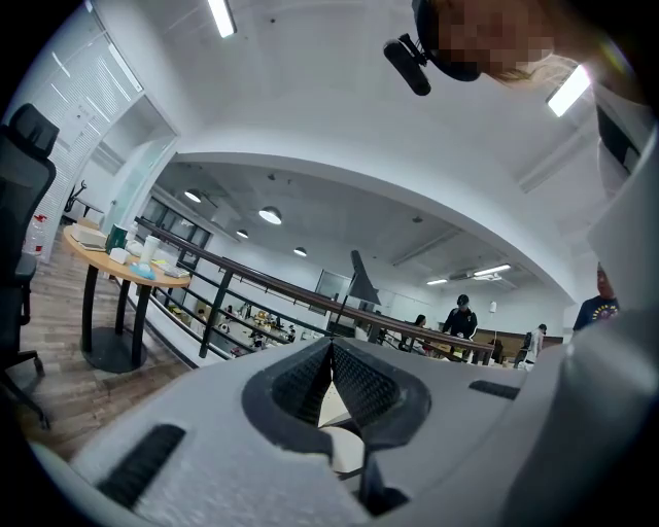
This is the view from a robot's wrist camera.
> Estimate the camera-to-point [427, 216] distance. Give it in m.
3.17 m
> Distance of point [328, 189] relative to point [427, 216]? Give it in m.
2.39 m
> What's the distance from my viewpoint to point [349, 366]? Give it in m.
0.08 m
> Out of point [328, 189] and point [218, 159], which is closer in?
point [218, 159]
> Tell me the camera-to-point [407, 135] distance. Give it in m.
1.44 m
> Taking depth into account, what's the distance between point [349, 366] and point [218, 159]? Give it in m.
2.51 m
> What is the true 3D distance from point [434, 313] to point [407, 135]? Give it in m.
6.08 m
